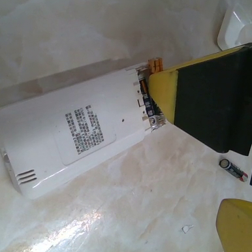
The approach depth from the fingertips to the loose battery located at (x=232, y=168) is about 5.7 inches.
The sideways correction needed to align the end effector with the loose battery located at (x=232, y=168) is 5.5 inches right.
